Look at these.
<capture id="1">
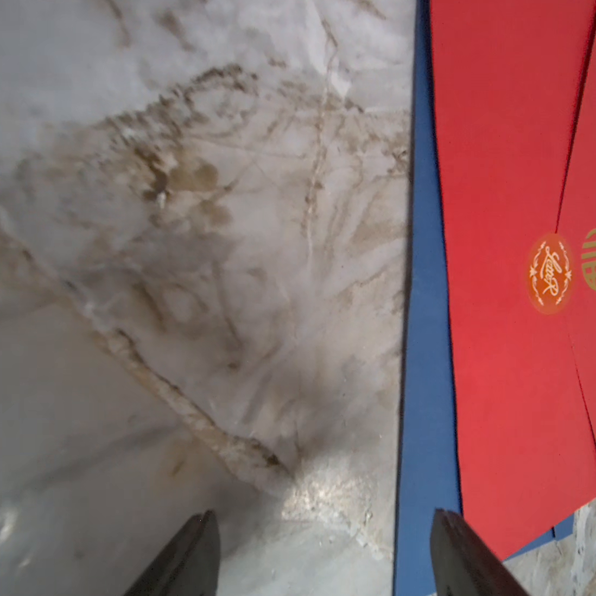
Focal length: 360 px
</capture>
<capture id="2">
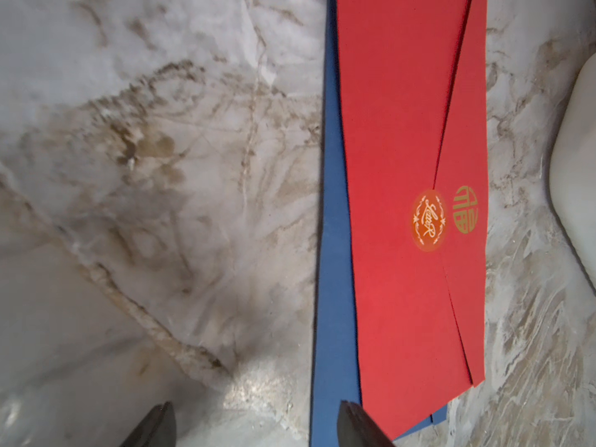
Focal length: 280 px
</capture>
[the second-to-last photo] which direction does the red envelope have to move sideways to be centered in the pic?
left
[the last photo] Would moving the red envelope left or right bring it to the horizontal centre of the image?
left
